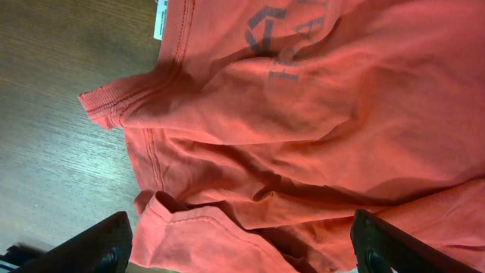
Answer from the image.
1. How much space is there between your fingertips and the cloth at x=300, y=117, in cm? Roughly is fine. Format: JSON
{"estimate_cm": 12}
